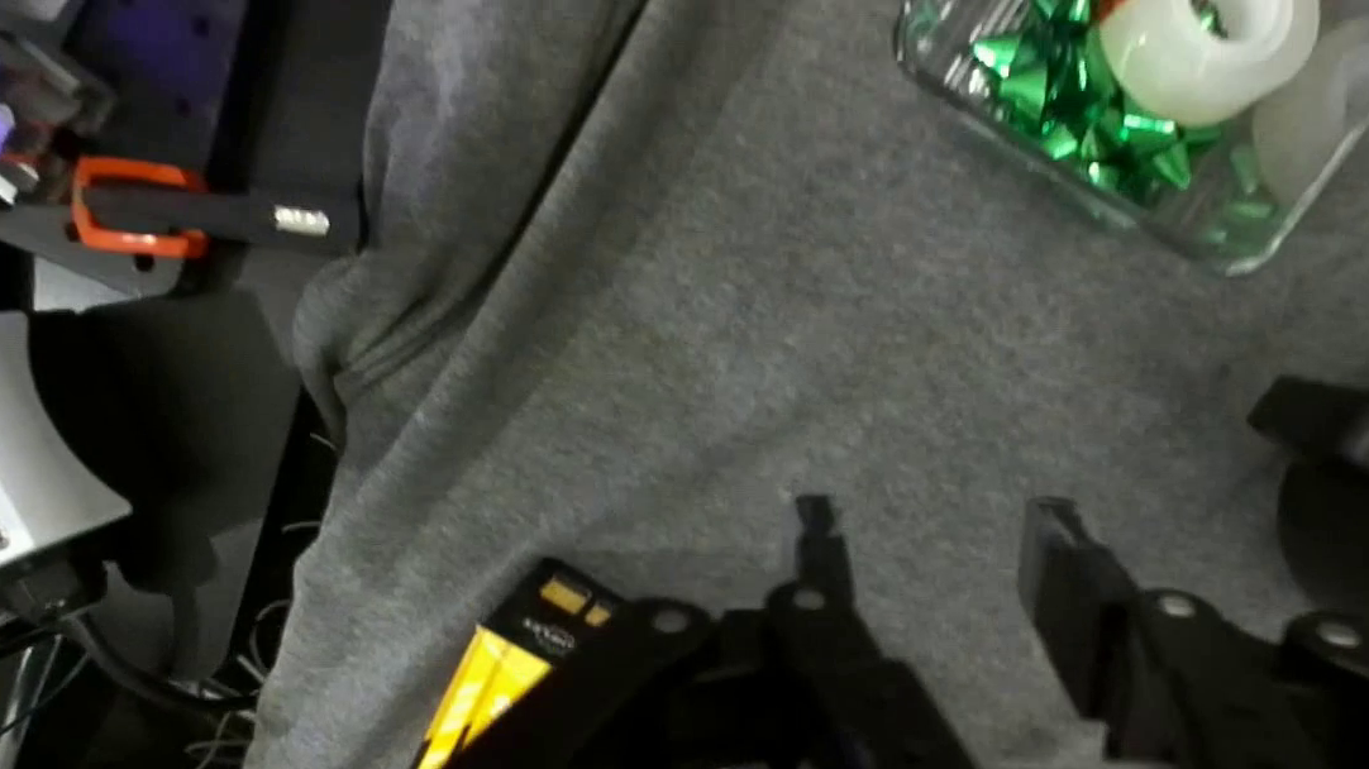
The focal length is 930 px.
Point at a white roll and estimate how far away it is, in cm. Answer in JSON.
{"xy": [1211, 73], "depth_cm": 24.5}
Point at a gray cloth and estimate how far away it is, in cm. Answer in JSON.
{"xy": [725, 381], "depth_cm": 31.5}
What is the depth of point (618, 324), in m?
0.31
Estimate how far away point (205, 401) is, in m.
0.33
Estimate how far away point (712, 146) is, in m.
0.30
